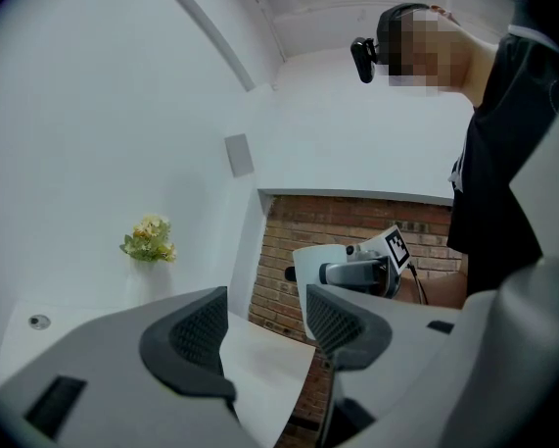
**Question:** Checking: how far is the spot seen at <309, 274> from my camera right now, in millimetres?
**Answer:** 177

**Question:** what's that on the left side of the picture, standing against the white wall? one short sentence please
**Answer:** it's a bunch of yellow and white flowers with green leaves in a white vase.

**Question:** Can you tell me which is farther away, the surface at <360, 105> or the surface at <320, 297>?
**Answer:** surface at <360, 105>

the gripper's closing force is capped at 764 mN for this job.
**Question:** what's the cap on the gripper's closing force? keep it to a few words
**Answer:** 764 mN

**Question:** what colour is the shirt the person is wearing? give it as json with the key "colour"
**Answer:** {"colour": "black"}

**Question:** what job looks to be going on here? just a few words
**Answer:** handling a white object with grippers

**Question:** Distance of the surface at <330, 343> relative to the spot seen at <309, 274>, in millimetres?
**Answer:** 107

